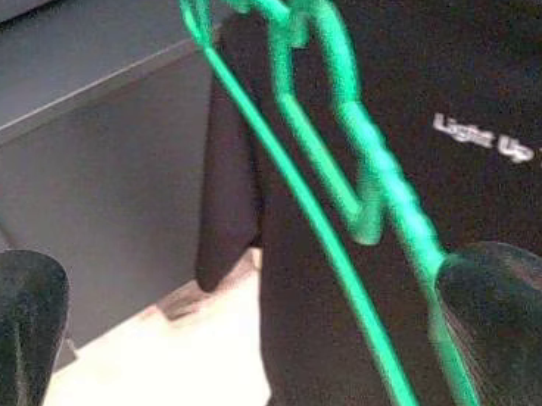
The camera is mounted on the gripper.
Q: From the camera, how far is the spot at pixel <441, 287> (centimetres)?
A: approx. 10.4 centimetres
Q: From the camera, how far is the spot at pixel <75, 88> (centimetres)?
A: approx. 53.1 centimetres
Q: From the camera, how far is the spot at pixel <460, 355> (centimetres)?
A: approx. 9.9 centimetres
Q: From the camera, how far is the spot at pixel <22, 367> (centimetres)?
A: approx. 7.5 centimetres
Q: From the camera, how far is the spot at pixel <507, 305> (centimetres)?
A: approx. 8.2 centimetres
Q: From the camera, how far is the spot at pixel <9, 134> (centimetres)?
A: approx. 50.6 centimetres
